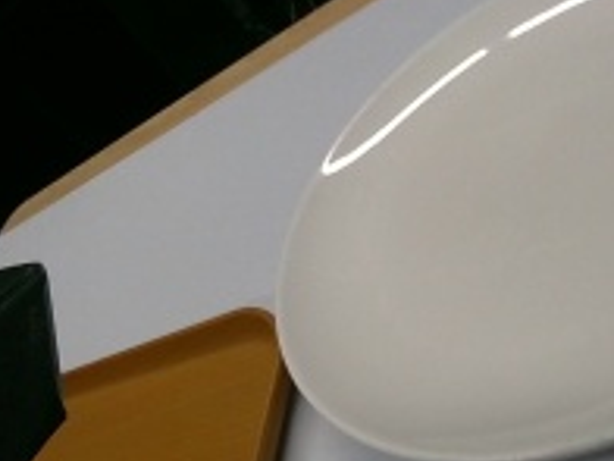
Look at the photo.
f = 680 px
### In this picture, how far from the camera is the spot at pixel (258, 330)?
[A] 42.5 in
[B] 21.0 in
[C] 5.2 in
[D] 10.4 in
D

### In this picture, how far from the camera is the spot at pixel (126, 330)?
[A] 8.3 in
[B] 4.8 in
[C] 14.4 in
C

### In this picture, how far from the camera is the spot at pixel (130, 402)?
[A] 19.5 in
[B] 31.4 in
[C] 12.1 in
C

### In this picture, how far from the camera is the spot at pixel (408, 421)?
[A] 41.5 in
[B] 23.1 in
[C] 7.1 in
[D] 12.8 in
C

